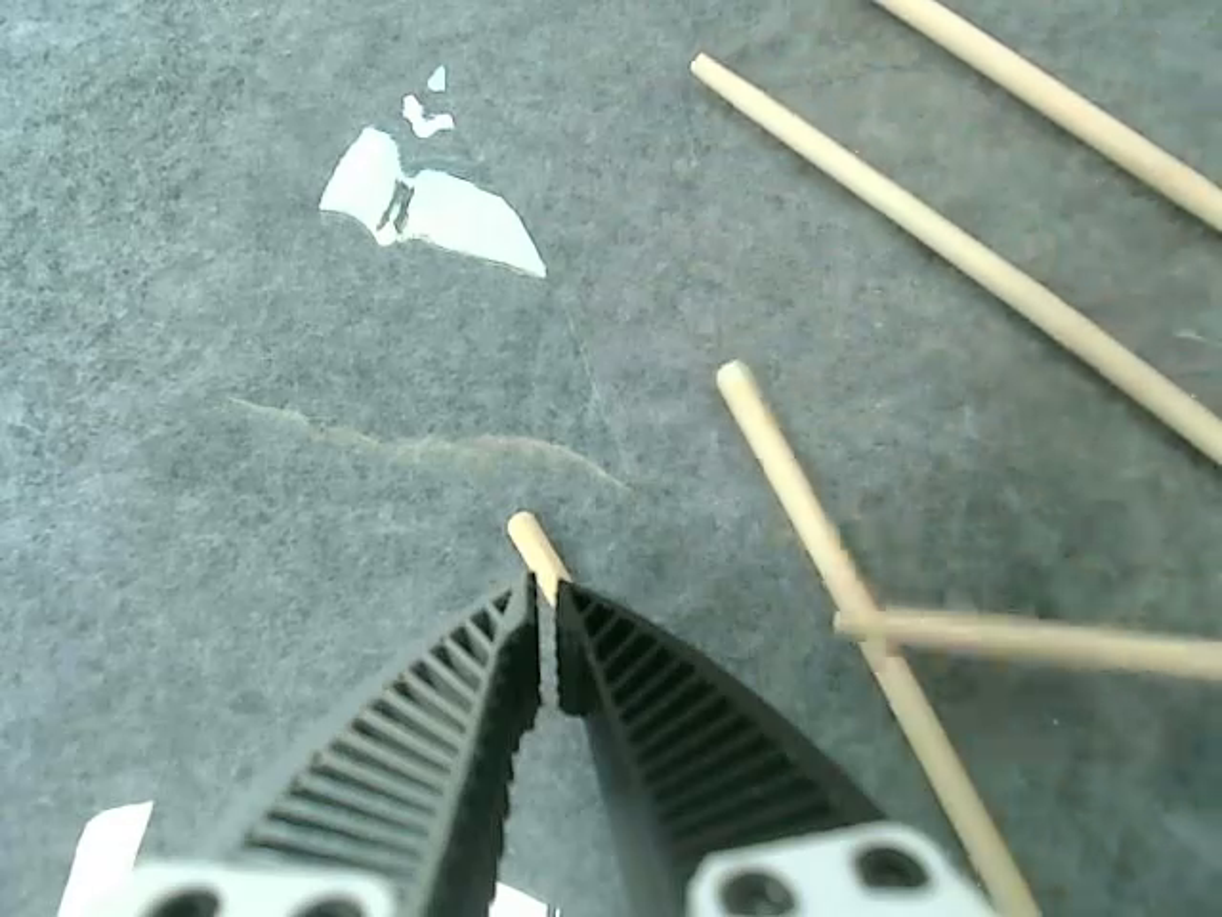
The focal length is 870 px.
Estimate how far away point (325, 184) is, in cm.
17.5
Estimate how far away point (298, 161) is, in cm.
17.7
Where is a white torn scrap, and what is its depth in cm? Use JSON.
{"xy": [434, 209], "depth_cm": 17.2}
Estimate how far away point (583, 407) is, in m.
0.161
